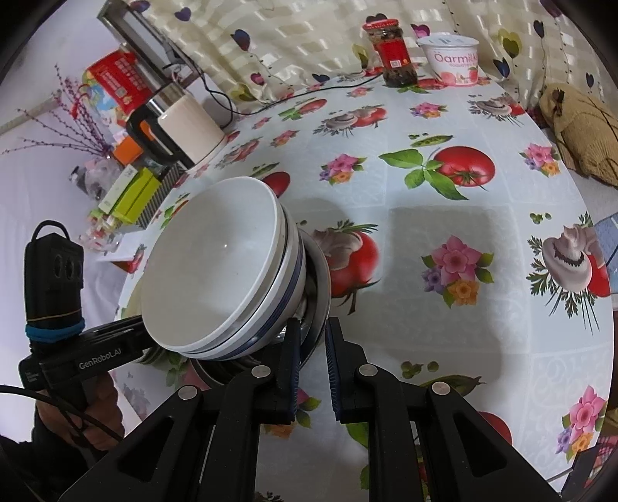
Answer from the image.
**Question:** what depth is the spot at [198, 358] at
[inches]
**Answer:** It's about 4.3 inches away.

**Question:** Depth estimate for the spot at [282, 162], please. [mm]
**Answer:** Somewhere near 333 millimeters.

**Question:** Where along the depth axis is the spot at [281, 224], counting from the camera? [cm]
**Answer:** About 11.2 centimeters from the camera.

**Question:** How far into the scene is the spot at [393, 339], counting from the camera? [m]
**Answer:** That's 0.152 meters.

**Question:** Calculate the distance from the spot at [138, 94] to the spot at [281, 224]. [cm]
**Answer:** Close to 79.6 centimeters.

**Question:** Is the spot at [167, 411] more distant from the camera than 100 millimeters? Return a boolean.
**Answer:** false

